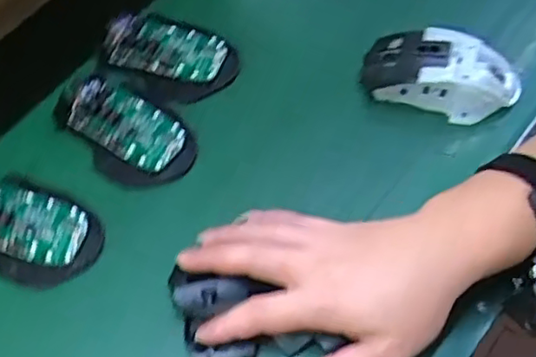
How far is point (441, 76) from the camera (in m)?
0.467
